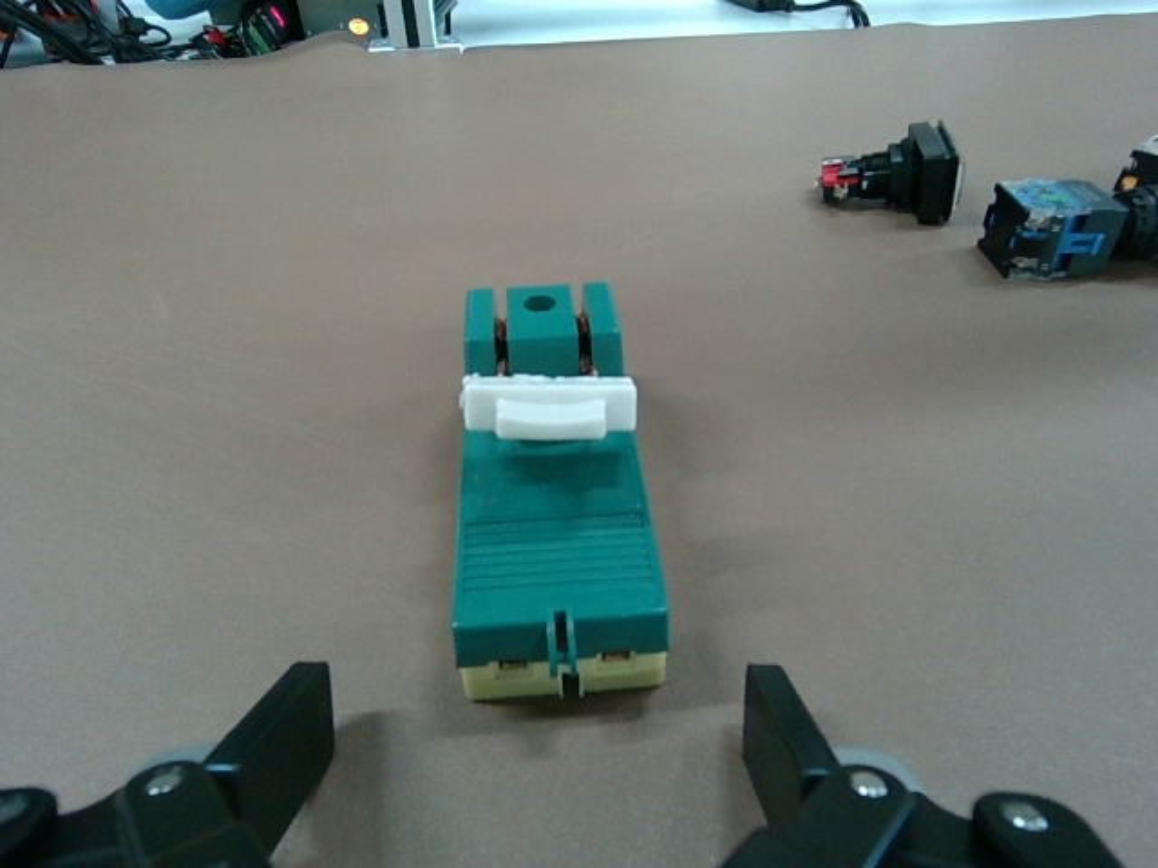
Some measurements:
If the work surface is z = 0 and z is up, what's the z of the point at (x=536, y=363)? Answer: The point at (x=536, y=363) is 1.6 in above the work surface.
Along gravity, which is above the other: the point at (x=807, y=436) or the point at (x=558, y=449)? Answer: The one that's higher is the point at (x=558, y=449).
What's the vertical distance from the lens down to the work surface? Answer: The lens's height over the work surface is 5.7 in.
